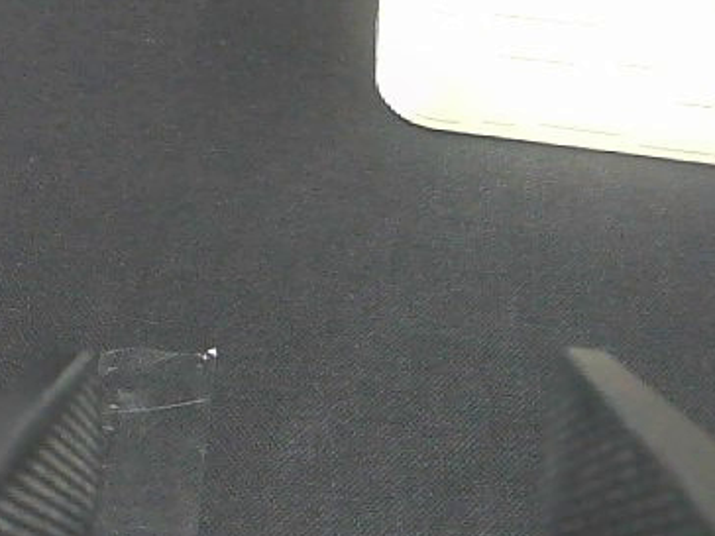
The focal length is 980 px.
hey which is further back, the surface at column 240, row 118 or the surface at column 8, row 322 The surface at column 240, row 118.
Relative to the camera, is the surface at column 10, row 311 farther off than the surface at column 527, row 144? No.
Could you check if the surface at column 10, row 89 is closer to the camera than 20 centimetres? No.
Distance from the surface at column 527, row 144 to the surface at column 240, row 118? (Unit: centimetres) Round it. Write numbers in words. Fourteen centimetres.
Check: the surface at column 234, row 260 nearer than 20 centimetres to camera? No.
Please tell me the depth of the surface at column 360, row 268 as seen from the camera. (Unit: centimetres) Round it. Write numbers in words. Forty-three centimetres.
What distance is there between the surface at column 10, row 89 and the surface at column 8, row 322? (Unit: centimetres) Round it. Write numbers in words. Thirteen centimetres.
